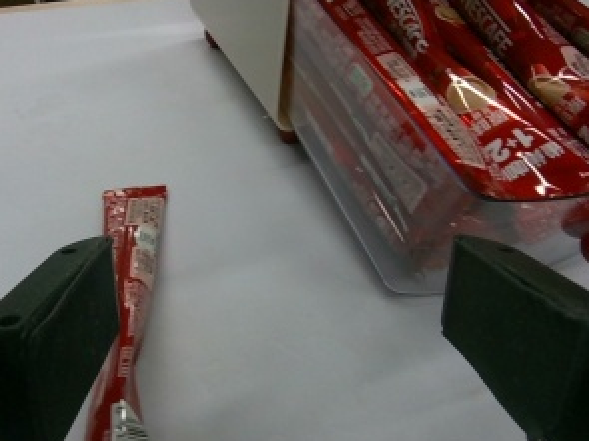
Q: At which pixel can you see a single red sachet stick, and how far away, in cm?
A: (136,250), 14.6 cm
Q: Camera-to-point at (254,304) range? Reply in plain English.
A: The point at (254,304) sits about 15.3 cm away.
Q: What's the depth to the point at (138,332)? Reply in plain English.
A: The depth is 13.0 cm.
